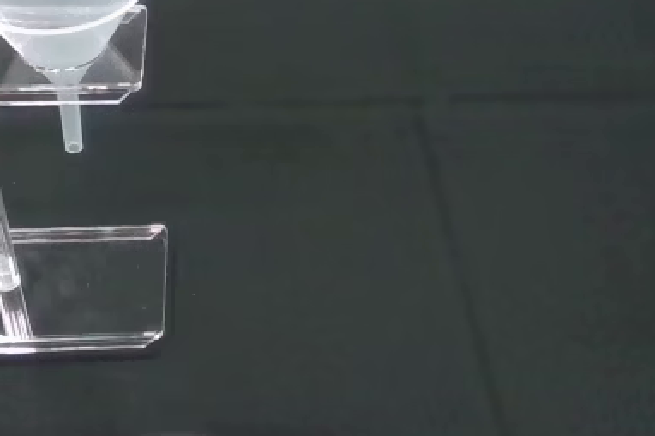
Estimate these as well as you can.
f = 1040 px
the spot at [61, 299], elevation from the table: 0 millimetres
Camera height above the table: 497 millimetres
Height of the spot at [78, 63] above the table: 190 millimetres
